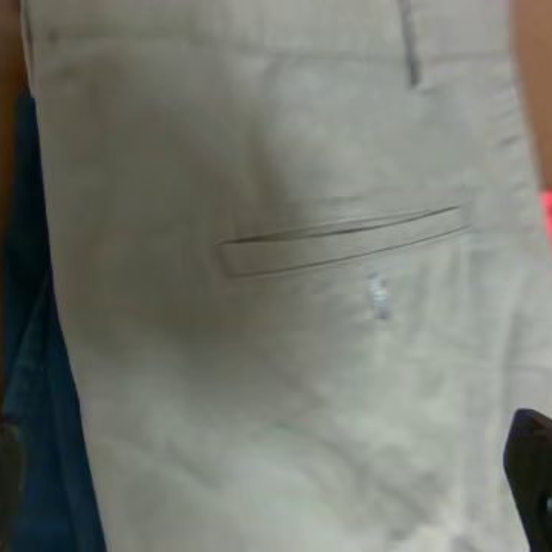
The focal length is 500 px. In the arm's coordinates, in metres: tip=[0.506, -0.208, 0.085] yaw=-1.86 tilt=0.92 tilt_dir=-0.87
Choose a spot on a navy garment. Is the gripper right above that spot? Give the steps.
Navy garment: at (57, 522)
Where the gripper would land: (138, 444)
Gap right in the picture ≈ -0.016 m
Gap up in the picture ≈ -0.020 m
Picture right, in the arm's axes = (cos(yaw), sin(yaw)) = (cos(-1.86), sin(-1.86)) = (-0.285, -0.958)
Picture up, in the arm's axes = (-sin(yaw), cos(yaw)) = (0.958, -0.285)
Move = gap right × picture right + gap up × picture up = -0.016 × (-0.285, -0.958) + (-0.020) × (0.958, -0.285) = (-0.015, 0.021) m
New position = tip + move = (0.506, -0.208) + (-0.015, 0.021) = (0.491, -0.187) m
Distance to move = √((-0.015)² + 0.021²) = 0.026 m
Lined up (within 0.02 m)? 0.026 ≥ 0.02, so no
